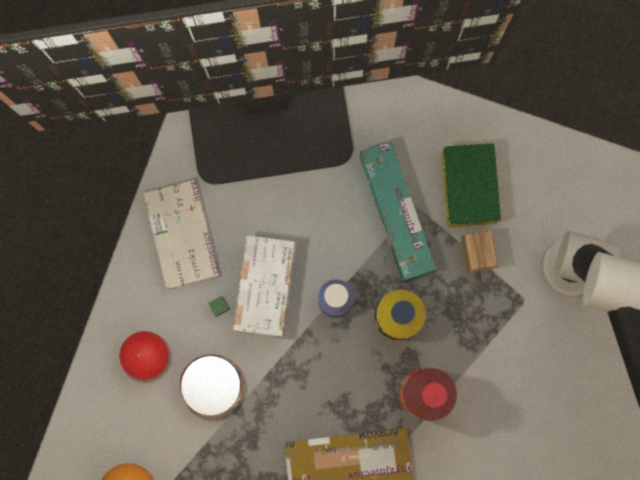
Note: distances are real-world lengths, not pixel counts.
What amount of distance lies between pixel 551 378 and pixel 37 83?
0.784 meters

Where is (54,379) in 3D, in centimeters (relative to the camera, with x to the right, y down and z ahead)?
(-51.7, 27.2, 219.9)

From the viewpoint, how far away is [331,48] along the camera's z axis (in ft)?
4.219

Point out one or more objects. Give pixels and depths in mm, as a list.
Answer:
- block (479, 251): 1519 mm

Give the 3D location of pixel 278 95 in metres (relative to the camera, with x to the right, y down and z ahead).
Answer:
(-0.054, -0.187, 1.462)

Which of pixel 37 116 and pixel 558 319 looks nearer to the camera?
pixel 37 116

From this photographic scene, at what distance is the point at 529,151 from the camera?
62.26 inches

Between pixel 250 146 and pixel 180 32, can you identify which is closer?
pixel 180 32

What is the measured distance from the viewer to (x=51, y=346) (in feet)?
7.239

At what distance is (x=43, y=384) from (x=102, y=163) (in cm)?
44.9

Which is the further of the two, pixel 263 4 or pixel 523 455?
pixel 523 455

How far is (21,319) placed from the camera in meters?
2.213

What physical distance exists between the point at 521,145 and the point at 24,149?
110.1 cm

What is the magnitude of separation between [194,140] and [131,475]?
464 mm

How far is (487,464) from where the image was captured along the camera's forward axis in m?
1.531

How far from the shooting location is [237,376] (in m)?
1.513

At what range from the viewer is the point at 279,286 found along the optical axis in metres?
1.488

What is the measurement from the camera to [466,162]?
1.542 meters
